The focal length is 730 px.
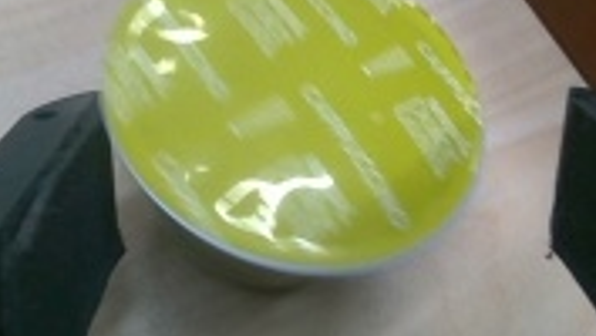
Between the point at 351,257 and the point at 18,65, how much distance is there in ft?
0.240

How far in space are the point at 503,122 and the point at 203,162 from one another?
0.081 meters

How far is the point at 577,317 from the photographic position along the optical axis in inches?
5.44

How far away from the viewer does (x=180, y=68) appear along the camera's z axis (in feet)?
0.276

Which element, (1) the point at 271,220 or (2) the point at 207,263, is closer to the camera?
(1) the point at 271,220

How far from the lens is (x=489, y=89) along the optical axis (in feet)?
0.495

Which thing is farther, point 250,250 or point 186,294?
point 186,294

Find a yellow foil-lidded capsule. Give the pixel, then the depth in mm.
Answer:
(294, 122), 98 mm

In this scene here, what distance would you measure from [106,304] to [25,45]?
0.162 feet

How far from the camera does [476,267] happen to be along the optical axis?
0.449 ft

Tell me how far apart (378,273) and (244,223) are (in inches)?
1.81

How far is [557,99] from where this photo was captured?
154 mm

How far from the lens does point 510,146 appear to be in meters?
0.147

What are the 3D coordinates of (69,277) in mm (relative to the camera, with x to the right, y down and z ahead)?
(-25, 12, 79)

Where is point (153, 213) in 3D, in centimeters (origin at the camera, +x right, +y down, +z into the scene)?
(-2.5, 0.8, 12.5)

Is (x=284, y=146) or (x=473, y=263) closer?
(x=284, y=146)

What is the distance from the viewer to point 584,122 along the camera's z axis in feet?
0.300

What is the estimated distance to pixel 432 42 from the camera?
9.2cm
